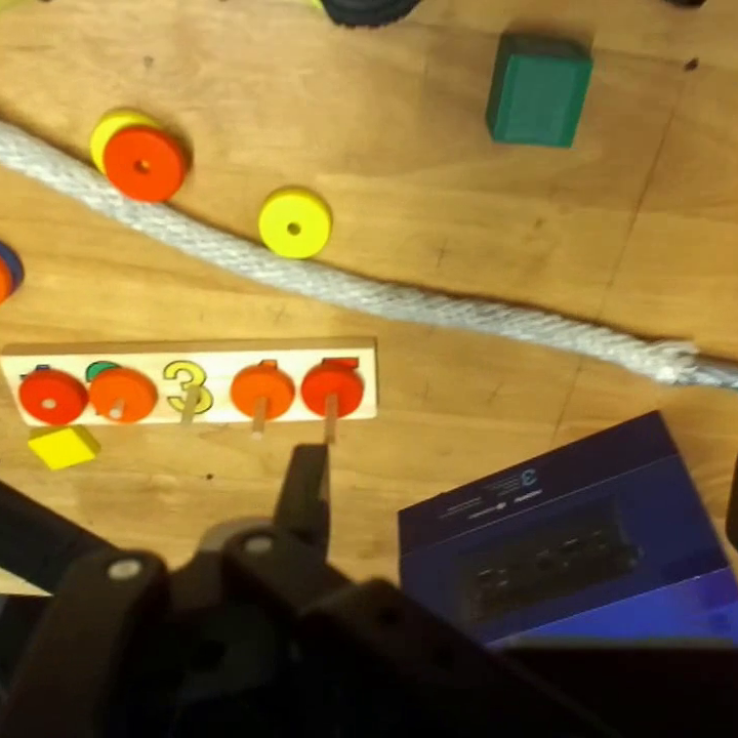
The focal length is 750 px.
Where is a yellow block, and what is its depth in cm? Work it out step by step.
Position in the image: (64, 448)
Opposite edges: (35, 453), (94, 439)
Apparent span = √((94 − 35)² + (453 − 439)²) = 61 px
Physical span ≈ 3.9 cm
Depth = focal length × physical span ÷ apparent span = 750 × 3.9 ÷ 61 = 48.0 cm
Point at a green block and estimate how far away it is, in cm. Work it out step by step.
Position in the image: (539, 92)
Opposite edges: (492, 82), (584, 99)
Apparent span = √((584 − 492)² + (99 − 82)²) = 94 px
Physical span ≈ 4.2 cm
Depth = focal length × physical span ÷ apparent span = 750 × 4.2 ÷ 94 = 33.5 cm
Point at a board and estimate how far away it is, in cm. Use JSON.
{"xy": [214, 359], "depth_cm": 43.4}
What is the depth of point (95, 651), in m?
0.091
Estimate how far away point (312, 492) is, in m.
0.134
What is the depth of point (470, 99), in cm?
35.6
